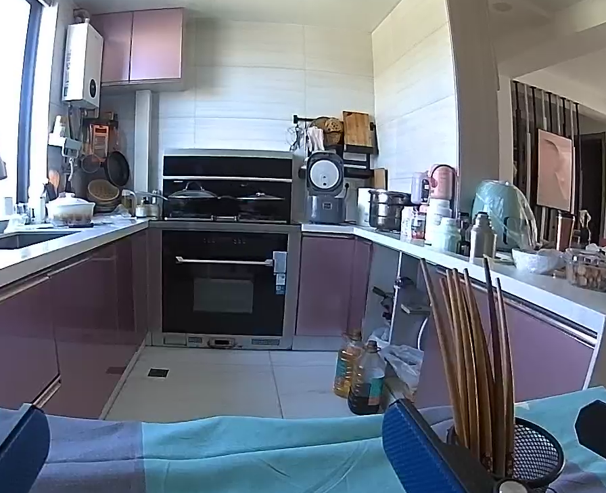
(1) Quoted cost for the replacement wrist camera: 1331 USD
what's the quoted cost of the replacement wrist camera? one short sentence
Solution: The quoted cost is 1331 USD.
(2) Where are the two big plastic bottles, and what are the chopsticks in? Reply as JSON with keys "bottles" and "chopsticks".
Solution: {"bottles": "on the floor next to the right-hand cabinets", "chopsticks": "in a black mesh holder"}
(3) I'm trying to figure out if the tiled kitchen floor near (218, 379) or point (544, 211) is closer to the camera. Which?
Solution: tiled kitchen floor near (218, 379)
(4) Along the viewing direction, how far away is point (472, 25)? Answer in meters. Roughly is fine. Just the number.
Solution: 1.8
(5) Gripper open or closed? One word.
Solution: Open
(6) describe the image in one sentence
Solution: A wrist or gripper camera view of a kitchen with glossy purple cabinets, a black built-in stove and oven, cluttered white counters, and a cloth-covered surface in front with chopsticks in a black mesh holder.
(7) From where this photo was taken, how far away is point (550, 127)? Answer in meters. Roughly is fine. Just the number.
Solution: 3.4
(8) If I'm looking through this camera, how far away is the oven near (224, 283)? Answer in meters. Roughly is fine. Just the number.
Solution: 2.5
